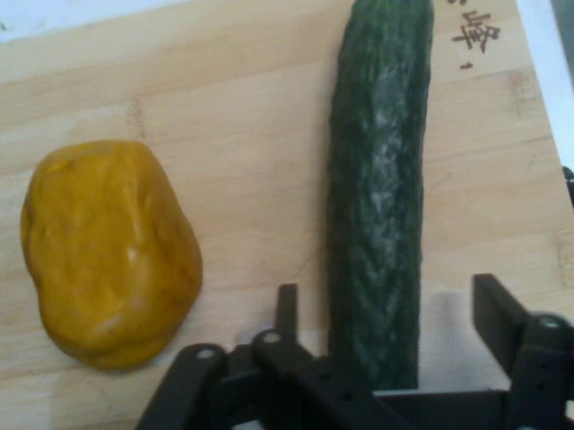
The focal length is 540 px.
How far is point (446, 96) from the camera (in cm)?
24.9
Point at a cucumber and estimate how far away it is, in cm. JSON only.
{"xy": [378, 120], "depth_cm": 20.9}
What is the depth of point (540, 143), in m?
0.240
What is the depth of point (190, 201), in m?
0.251
